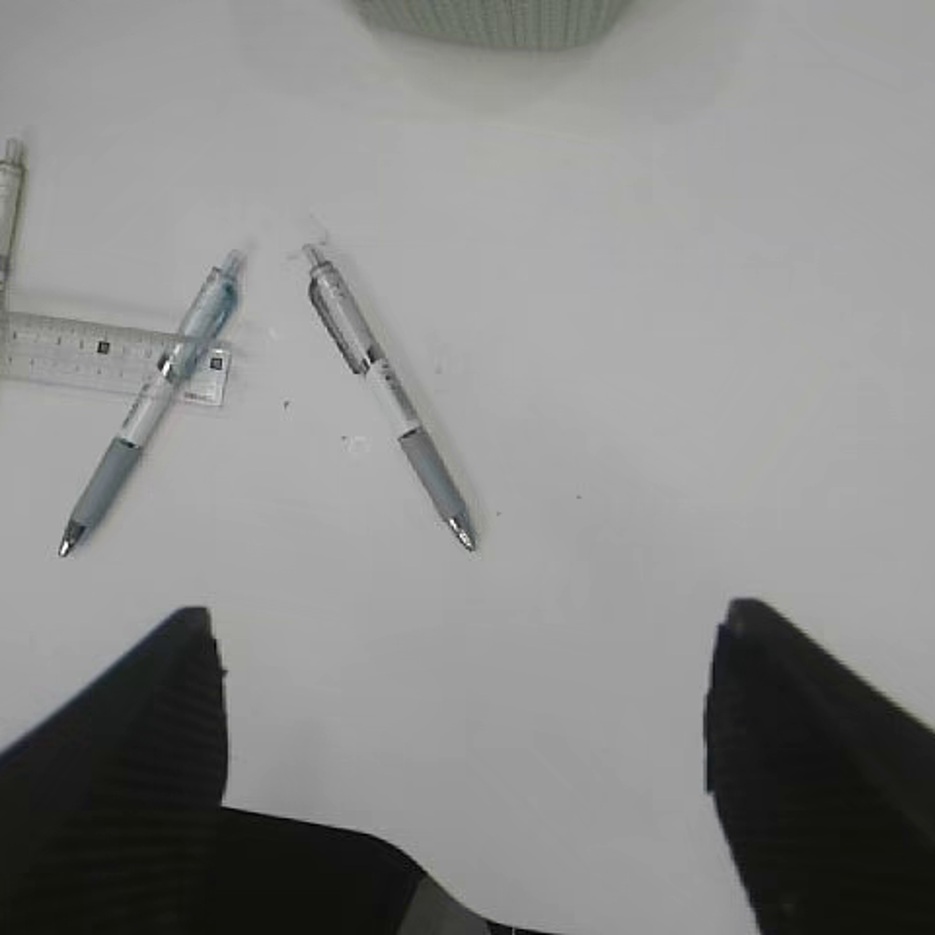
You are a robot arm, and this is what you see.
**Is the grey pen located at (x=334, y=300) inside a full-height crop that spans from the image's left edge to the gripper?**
yes

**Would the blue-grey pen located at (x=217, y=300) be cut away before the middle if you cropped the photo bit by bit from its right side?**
no

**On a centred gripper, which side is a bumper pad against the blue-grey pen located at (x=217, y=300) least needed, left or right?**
right

